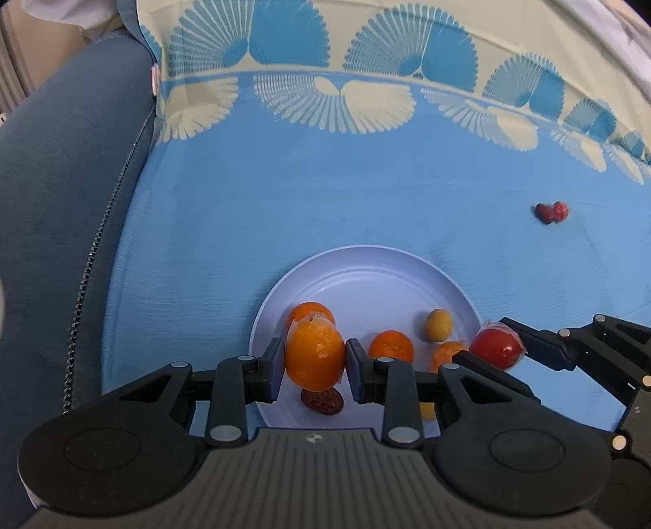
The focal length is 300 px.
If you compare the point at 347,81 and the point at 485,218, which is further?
the point at 347,81

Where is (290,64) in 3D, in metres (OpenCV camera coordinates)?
(-0.045, -0.350, 0.423)

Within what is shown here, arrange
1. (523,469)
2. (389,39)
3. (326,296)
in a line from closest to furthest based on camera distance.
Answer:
(523,469), (326,296), (389,39)

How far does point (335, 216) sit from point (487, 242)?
18.5 cm

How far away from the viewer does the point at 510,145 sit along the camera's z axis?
1.411 ft

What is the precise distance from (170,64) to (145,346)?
1.417ft

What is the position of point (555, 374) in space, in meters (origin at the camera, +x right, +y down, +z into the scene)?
(0.258, 0.111, 0.236)

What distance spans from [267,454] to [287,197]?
306mm

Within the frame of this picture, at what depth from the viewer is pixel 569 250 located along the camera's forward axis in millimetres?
324

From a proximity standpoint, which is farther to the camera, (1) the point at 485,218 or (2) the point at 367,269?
(1) the point at 485,218

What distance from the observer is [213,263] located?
0.925 ft

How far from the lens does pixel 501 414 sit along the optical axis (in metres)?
0.060

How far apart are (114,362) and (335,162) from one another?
0.334 m

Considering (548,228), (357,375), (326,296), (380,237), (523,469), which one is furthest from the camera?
(548,228)

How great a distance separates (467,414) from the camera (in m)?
0.063

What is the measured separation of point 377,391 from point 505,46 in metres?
0.684

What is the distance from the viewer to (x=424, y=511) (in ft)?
0.122

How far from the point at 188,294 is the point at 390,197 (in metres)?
0.247

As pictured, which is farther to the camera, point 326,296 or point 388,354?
point 326,296

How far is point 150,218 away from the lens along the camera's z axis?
0.295 meters

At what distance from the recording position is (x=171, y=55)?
353 millimetres

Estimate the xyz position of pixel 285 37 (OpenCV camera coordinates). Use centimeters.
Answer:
(-5.3, -38.1, 38.3)

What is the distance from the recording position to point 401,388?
0.268 feet
